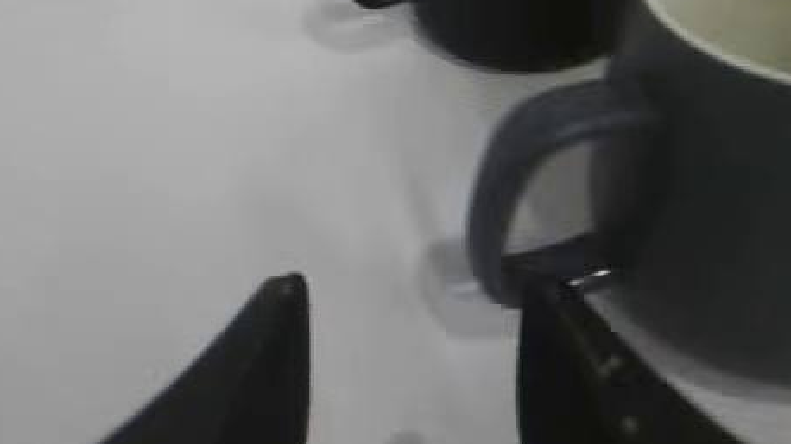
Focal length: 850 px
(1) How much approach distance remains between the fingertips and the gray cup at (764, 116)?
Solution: 4.3cm
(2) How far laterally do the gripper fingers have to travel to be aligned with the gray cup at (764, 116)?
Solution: 6.4cm to the right
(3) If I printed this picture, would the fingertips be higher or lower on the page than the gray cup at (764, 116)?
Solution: lower
